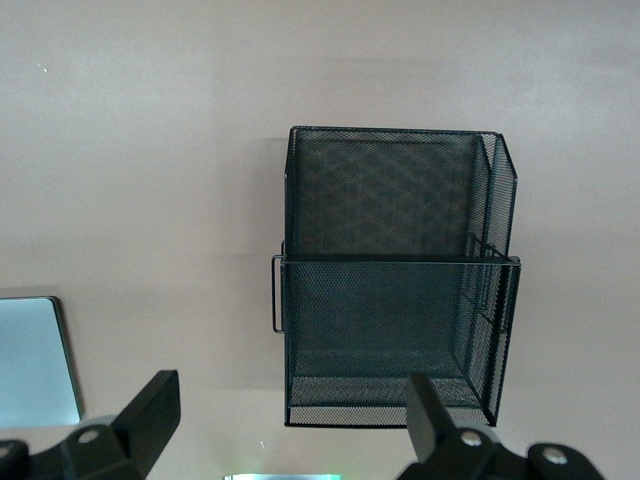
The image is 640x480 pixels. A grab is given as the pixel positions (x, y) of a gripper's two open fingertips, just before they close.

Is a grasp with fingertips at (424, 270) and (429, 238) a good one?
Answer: Yes

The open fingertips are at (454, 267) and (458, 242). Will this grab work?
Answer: Yes

